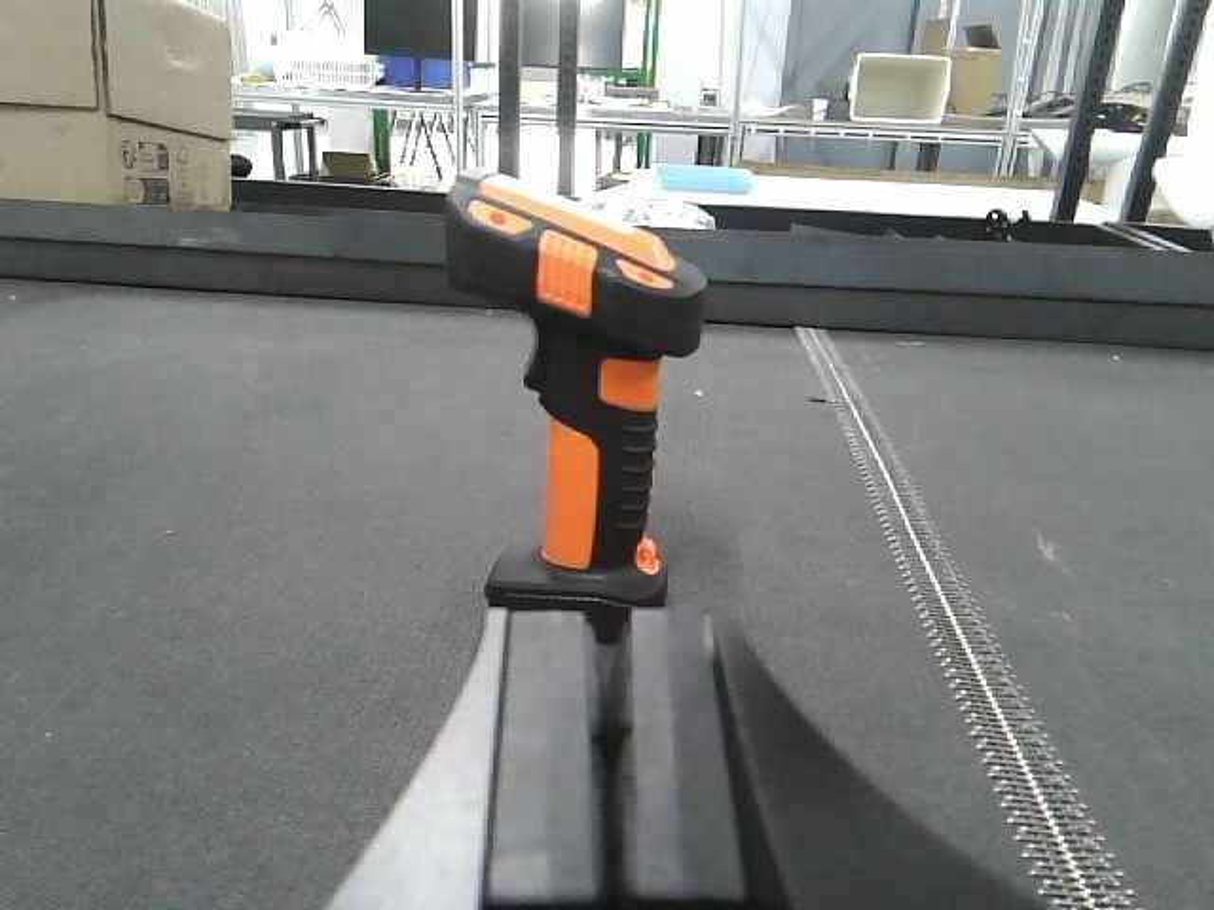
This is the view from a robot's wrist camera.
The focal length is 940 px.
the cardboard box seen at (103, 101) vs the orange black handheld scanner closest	orange black handheld scanner
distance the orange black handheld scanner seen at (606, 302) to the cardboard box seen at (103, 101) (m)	0.796
